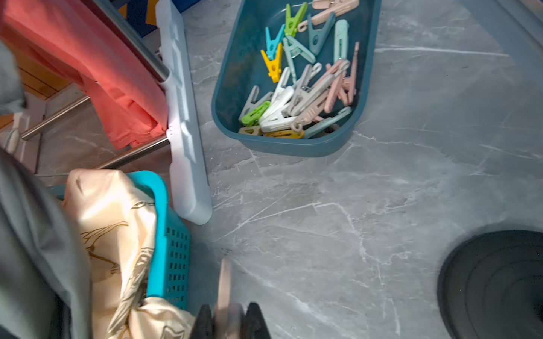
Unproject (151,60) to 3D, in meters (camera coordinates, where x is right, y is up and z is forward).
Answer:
(-0.158, 0.133, 0.311)

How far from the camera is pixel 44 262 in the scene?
18.9 centimetres

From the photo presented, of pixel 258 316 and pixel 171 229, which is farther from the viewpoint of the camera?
pixel 171 229

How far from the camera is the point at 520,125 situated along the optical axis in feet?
0.903

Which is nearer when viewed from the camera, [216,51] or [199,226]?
[199,226]

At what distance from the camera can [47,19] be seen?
14.5 centimetres

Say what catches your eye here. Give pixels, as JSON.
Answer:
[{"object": "pale pink plastic clothespin", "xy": [226, 305]}]

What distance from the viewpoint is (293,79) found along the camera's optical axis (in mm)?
340

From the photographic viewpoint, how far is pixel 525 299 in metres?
0.220

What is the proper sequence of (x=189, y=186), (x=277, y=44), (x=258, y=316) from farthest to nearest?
(x=277, y=44)
(x=189, y=186)
(x=258, y=316)

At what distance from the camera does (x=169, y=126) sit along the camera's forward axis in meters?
0.330

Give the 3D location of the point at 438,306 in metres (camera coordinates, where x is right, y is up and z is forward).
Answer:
(0.140, -0.110, 0.242)

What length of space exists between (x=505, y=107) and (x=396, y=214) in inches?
5.42

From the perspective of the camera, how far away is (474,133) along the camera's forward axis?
11.08 inches

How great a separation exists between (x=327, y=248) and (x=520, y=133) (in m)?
0.199

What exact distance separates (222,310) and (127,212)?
16.6 centimetres

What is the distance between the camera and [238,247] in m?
0.299

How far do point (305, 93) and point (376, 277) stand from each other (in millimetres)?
192
